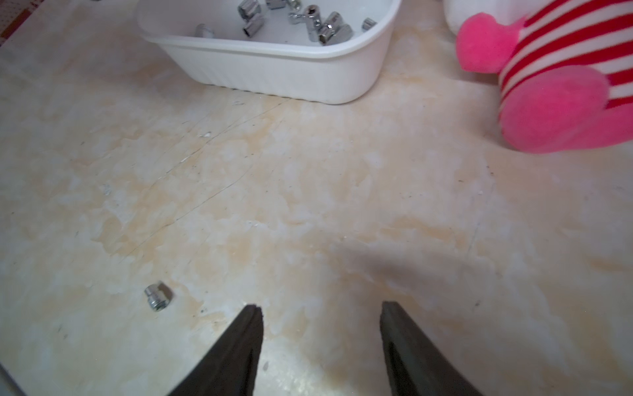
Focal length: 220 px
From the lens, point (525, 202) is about 16.0 cm away.
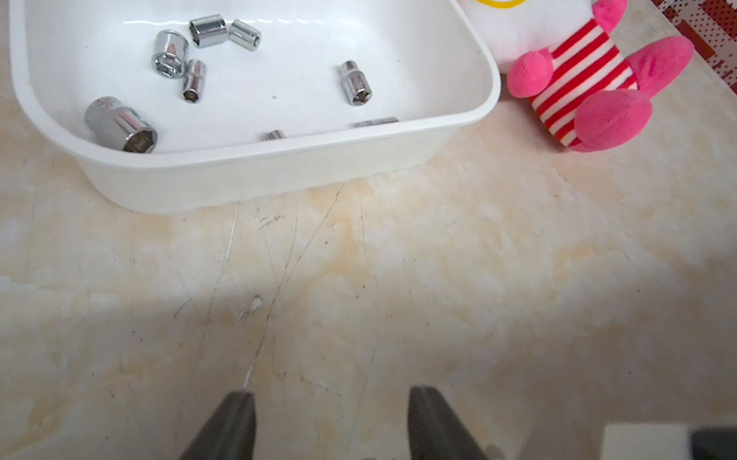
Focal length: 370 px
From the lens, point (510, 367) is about 23.1 cm away.
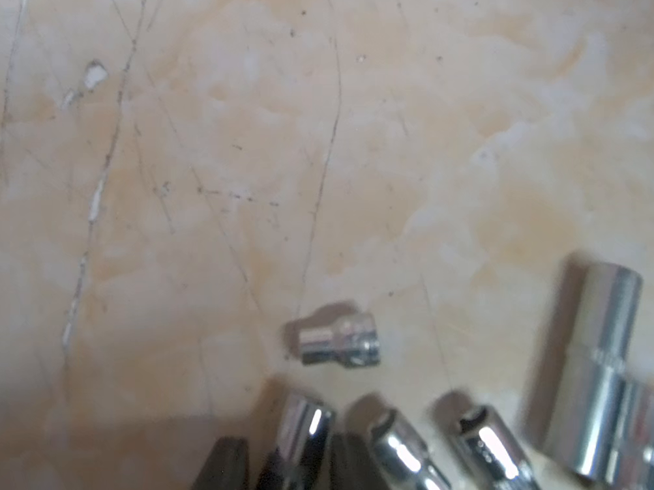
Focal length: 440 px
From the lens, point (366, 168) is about 11.8 cm away.
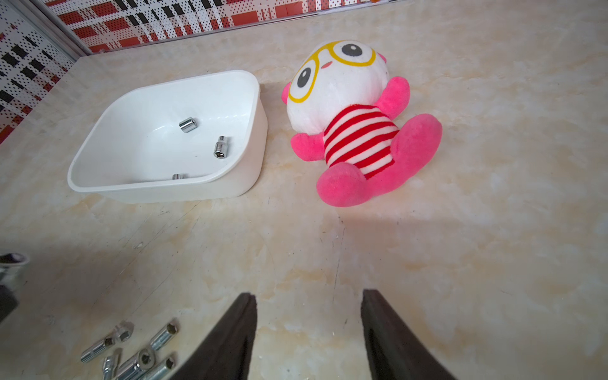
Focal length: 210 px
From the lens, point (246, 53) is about 43.8 cm away.
